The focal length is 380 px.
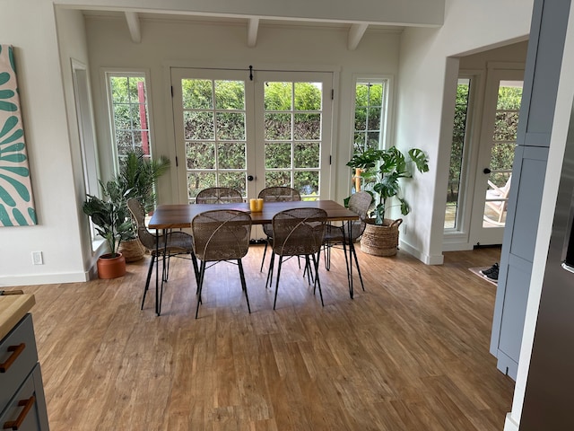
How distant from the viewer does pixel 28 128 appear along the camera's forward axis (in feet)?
10.7

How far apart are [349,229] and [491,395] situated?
67.3 inches

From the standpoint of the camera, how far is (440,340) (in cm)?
264

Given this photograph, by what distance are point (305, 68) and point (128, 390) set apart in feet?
12.2

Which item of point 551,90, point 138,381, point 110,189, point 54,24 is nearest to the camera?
point 551,90

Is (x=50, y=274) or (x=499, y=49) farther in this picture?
(x=499, y=49)

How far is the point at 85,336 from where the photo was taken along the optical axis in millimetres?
2676

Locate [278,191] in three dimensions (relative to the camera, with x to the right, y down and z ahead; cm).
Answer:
(-9, -25, 401)

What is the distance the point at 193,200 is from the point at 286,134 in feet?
4.57

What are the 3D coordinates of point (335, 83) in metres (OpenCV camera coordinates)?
(0.58, -1.58, 4.56)

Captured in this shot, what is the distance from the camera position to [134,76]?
166 inches

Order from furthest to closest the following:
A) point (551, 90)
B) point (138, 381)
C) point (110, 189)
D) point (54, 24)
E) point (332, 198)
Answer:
point (332, 198)
point (110, 189)
point (54, 24)
point (138, 381)
point (551, 90)

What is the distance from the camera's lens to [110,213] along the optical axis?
3.64 meters

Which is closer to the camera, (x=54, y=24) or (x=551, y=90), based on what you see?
(x=551, y=90)

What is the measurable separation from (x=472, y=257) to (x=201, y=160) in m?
3.37

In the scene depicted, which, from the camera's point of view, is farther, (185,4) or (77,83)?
(77,83)

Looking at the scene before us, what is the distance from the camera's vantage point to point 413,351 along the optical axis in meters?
2.51

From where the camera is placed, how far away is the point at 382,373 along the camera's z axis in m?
2.29

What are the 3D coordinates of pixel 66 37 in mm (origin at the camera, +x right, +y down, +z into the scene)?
(-1953, -1579, 3391)

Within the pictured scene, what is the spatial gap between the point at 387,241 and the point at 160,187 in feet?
8.89

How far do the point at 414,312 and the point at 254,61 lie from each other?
125 inches

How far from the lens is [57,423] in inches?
73.6

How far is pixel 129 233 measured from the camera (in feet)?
13.1
